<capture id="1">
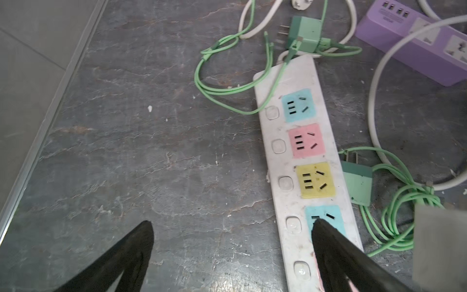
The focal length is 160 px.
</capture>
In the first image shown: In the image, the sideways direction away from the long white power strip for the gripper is left.
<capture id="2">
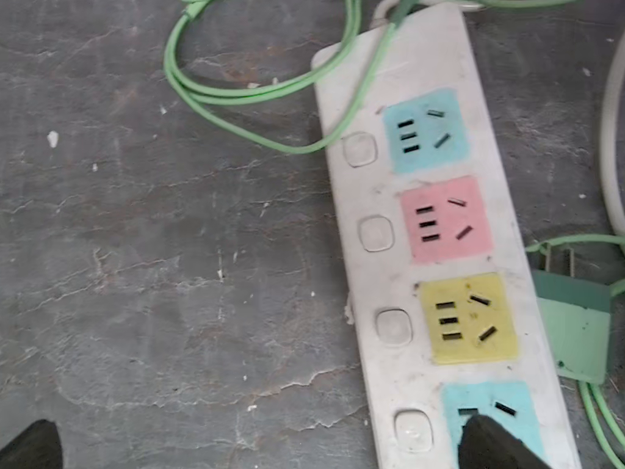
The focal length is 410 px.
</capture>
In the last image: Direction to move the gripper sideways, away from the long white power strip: left.
